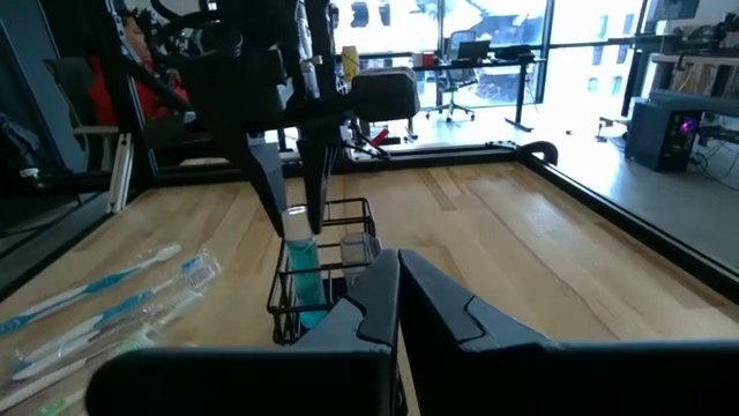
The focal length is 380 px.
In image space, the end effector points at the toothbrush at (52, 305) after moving down.
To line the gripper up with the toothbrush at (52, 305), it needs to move 13.1 inches left.
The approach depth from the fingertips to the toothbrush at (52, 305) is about 8.9 inches.
